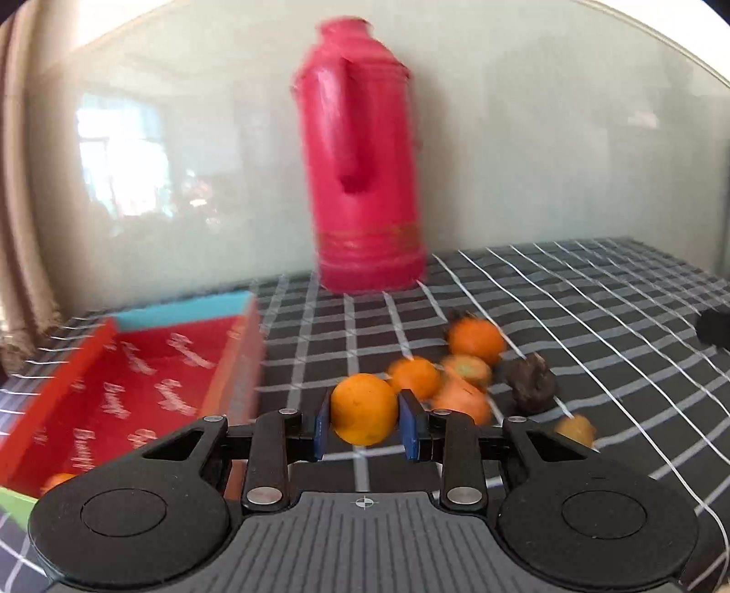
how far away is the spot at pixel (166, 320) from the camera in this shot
29 cm.
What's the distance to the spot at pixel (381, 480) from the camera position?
17 cm.
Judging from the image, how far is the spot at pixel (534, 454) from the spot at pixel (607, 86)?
74 cm.
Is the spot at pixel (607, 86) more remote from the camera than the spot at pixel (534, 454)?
Yes.
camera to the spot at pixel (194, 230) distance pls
49 cm.
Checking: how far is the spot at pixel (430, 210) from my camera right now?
51 cm.
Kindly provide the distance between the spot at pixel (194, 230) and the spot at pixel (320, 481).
47 cm.
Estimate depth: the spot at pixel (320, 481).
17 cm.
